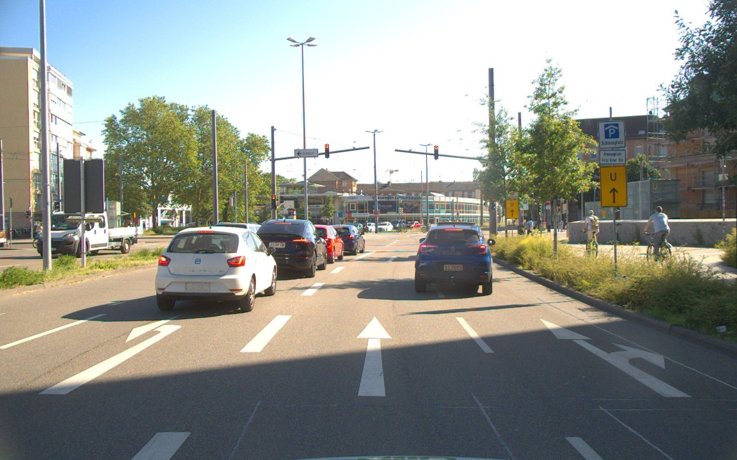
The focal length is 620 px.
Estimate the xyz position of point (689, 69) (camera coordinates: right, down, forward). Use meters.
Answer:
(4.38, -2.08, 8.63)

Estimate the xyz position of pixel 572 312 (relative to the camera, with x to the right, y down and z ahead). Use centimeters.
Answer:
(360, 150, 1128)

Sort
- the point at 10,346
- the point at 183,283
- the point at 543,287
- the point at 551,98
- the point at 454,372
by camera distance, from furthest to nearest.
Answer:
1. the point at 551,98
2. the point at 543,287
3. the point at 183,283
4. the point at 10,346
5. the point at 454,372

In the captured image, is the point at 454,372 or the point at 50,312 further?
the point at 50,312

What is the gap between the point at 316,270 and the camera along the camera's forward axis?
59.7 ft

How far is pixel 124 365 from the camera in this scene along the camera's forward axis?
6763 mm

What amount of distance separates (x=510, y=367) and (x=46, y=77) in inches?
608

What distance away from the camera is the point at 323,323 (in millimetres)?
9775

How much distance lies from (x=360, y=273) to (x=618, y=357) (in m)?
12.4

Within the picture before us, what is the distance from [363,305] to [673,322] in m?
5.37

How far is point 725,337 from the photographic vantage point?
808 cm

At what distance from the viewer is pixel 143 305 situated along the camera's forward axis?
11596 millimetres

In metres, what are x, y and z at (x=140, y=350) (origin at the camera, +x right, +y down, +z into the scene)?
(-2.88, 1.46, 7.62)

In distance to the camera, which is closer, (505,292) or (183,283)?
(183,283)

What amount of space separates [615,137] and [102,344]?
11.4 meters

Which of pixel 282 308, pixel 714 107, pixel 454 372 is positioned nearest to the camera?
pixel 454 372

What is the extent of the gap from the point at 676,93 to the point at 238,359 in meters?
7.05

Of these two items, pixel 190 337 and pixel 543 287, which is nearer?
pixel 190 337

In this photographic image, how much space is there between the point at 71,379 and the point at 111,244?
27.9 m

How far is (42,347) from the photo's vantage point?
7574 mm

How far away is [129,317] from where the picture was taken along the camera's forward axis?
10179 mm

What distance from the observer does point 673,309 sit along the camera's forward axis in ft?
32.6

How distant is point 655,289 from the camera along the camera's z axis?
10421 millimetres
